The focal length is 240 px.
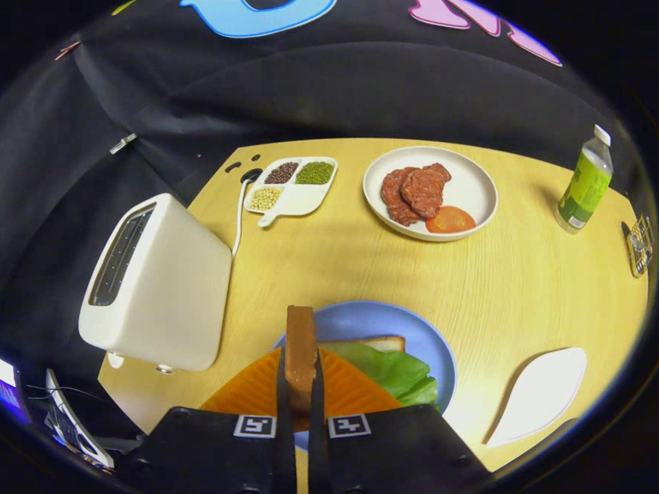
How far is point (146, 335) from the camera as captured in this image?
170 mm

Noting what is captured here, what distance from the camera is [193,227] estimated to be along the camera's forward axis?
275 mm

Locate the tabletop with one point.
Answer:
(528, 275)

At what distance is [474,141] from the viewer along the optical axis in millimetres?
434

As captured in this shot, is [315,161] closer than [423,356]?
No

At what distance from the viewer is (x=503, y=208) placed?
1.028ft

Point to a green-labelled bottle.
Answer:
[585, 183]

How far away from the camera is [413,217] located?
31.9 centimetres

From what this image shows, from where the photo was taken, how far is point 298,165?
0.460m

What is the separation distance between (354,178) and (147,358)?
17.00 inches

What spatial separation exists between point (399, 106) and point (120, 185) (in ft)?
2.848

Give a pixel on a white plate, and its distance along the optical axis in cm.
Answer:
[469,190], 33.5 cm

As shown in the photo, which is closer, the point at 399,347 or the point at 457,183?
the point at 399,347

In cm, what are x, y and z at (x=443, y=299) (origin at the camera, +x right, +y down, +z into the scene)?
(13.3, 6.7, 25.7)

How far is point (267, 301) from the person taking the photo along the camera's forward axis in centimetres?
30.4

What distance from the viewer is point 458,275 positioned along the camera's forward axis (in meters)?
0.270

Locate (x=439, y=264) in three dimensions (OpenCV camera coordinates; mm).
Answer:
(138, 24, 285)

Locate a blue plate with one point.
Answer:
[379, 320]

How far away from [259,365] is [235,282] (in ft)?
0.801

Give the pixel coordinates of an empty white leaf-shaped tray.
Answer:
(539,396)

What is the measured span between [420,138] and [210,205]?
0.501 m

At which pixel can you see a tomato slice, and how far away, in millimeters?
(451, 220), 307 millimeters

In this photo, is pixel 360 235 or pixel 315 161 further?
pixel 315 161
